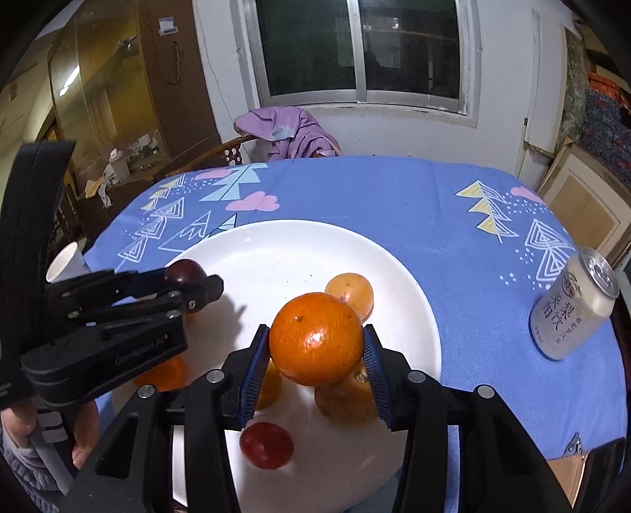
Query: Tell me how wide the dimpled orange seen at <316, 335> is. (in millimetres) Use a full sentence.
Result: Width-wise, the dimpled orange seen at <316, 335> comes in at 43 millimeters.
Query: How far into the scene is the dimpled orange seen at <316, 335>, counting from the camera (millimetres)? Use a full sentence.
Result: Seen from the camera, the dimpled orange seen at <316, 335> lies at a depth of 100 millimeters.
